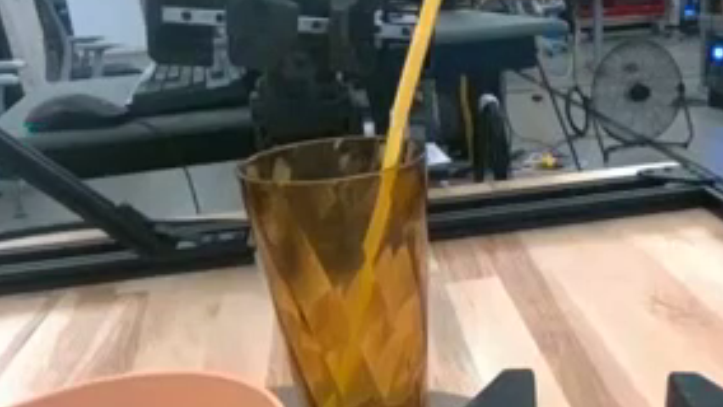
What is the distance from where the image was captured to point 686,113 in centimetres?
441.9

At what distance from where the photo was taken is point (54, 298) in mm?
728

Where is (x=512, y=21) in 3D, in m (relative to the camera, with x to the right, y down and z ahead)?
(0.220, -0.262, 1.181)

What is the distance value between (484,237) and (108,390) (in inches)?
16.68

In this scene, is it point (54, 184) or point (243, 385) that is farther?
point (54, 184)

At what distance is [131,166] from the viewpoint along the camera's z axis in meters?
1.095

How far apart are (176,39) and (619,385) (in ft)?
1.157

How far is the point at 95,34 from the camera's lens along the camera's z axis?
191.19 inches

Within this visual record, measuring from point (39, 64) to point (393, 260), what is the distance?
3.586 metres

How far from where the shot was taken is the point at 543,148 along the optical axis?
12.752 feet

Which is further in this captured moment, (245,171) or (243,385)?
(245,171)

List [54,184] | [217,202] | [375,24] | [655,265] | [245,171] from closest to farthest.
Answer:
[245,171] → [375,24] → [655,265] → [54,184] → [217,202]

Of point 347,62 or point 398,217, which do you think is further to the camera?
point 347,62

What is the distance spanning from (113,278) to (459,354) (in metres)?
0.357

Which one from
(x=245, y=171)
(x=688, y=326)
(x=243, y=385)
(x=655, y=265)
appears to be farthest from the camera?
(x=655, y=265)

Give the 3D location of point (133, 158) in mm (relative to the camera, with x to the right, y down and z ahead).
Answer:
(-272, -52, 1092)

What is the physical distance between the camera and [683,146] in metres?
4.026

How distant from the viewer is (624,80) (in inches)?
167.97

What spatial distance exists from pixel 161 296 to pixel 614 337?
1.221 ft

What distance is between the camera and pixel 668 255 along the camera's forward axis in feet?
2.101

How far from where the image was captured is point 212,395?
1.233 feet

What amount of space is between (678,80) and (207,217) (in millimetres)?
3942

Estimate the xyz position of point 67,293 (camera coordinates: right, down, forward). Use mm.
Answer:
(-238, 77, 738)
